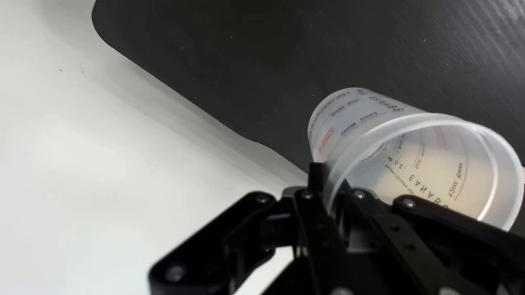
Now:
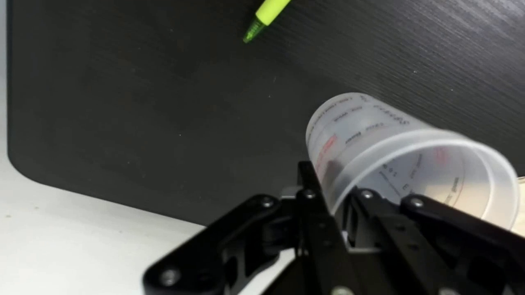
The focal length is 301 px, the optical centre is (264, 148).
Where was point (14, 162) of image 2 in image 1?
[96, 19]
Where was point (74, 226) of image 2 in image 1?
[111, 97]
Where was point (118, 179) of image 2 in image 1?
[170, 60]
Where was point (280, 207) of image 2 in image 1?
on the gripper
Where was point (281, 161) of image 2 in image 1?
[300, 85]
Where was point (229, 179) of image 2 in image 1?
[256, 88]
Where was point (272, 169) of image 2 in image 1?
[291, 90]
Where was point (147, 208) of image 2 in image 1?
[183, 93]
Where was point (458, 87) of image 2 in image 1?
[452, 64]
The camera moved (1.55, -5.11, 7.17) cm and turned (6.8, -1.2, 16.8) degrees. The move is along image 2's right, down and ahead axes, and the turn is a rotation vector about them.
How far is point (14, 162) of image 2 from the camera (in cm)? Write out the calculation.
Same point in image 1: (96, 19)
Lens distortion: small
Corrected for the turn = (96, 19) rotated by (-6.8, 1.2, -16.8) degrees = (86, 110)
Shift in x = 86 − 14 = 72 px
Pixels from centre = 86 − 264 = -178 px
Depth = (focal length × move right − pixels from centre × move ahead) ÷ shift = (301 × 1.55 − (-178) × 7.17) ÷ 72 = (466.55 − (-1276.26)) ÷ 72 = 1742.81 ÷ 72 = 24.2 cm
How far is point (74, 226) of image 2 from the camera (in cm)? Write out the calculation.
Same point in image 1: (111, 97)
Lens distortion: small
Corrected for the turn = (111, 97) rotated by (-6.8, 1.2, -16.8) degrees = (116, 178)
Shift in y = 178 − 226 = -48 px
Pixels from centre = 178 − 148 = 30 px
Depth = (focal length × move down − pixels from centre × move ahead) ÷ shift = (301 × (-5.11) − 30 × 7.17) ÷ (-48) = (-1538.11 − 215.1) ÷ (-48) = -1753.21 ÷ (-48) = 36.5 cm
